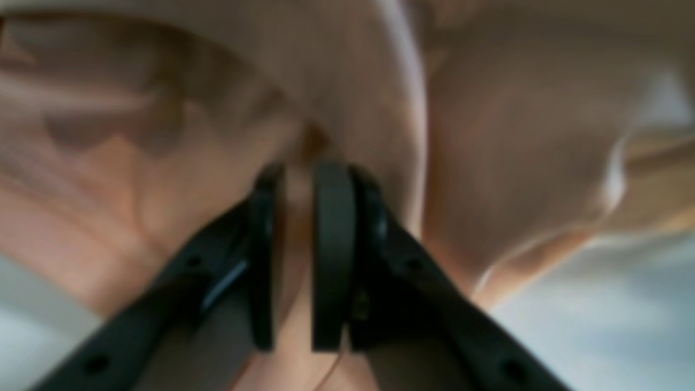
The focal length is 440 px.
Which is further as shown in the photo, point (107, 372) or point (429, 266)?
point (429, 266)

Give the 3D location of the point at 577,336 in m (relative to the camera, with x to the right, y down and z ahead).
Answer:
(0.083, 0.051, 0.163)

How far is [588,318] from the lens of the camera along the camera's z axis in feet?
0.54

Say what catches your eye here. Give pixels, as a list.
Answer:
- T-shirt (169, 117)

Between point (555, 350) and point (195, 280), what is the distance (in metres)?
0.14

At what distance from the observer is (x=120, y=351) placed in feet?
0.19

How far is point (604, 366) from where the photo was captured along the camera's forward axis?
0.529 ft

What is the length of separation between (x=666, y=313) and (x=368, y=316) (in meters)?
0.13

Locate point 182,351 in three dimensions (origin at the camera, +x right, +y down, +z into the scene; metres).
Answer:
(-0.027, 0.026, 0.068)

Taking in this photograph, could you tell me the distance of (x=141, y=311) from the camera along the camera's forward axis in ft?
0.22

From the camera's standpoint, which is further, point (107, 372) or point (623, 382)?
point (623, 382)

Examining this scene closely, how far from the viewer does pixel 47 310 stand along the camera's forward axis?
0.16 metres

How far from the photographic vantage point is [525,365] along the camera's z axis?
6.4 centimetres

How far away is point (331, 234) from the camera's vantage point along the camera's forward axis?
0.306 ft

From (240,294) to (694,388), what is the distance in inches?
6.57

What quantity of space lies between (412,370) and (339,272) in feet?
0.08

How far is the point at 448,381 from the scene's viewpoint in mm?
66
